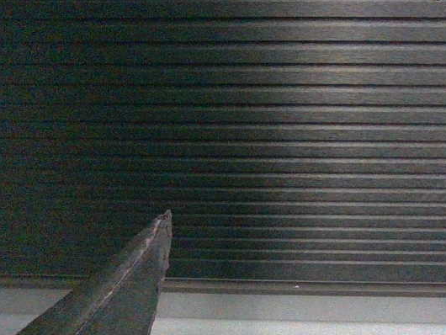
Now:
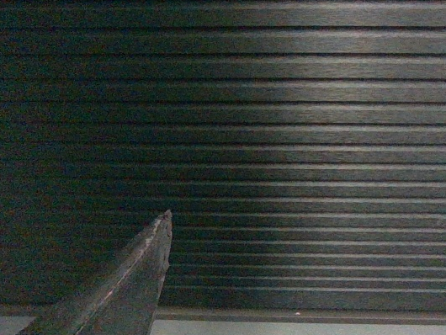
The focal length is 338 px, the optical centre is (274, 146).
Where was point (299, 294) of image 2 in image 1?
[298, 268]
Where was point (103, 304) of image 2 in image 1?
on the gripper
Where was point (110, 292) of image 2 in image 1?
on the gripper
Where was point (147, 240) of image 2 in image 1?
on the gripper
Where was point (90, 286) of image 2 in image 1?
on the gripper
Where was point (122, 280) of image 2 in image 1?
on the gripper
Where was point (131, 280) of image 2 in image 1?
on the gripper
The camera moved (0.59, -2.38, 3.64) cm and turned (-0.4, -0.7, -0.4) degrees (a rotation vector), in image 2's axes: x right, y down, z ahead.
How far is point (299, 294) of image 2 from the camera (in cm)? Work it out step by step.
Same point in image 1: (298, 268)
Lens distortion: small
With the camera's turn undone = (298, 268) rotated by (0.4, 0.7, 0.4) degrees = (301, 266)
Disparity in y = 266 - 294 = -28 px
Pixels from centre = 266 - 146 = 120 px
Depth = (focal length * move down - pixels from centre * move ahead) / disparity = (338 * (-2.38) - 120 * 3.64) / (-28) = (-804.44 - 436.8) / (-28) = -1241.24 / (-28) = 44.3 cm
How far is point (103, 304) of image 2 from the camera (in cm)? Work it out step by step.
Same point in image 1: it moves with the camera, so can't triangulate
Depth: about 6.8 cm
